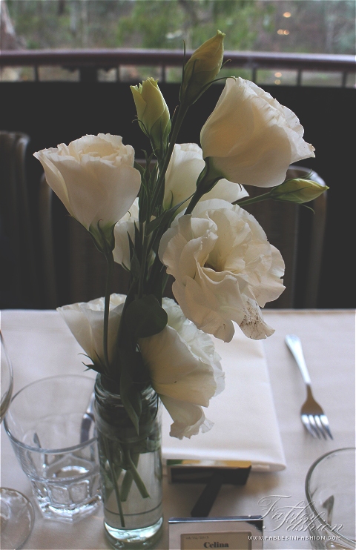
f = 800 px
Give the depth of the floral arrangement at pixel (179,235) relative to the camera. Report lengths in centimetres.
47.9
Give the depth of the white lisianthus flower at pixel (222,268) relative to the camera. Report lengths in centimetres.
48.4
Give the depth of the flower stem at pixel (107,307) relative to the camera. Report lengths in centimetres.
53.2
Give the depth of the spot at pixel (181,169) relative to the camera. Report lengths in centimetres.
52.5
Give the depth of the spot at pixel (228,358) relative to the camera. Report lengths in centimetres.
80.4
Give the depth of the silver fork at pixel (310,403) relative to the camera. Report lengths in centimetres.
75.1
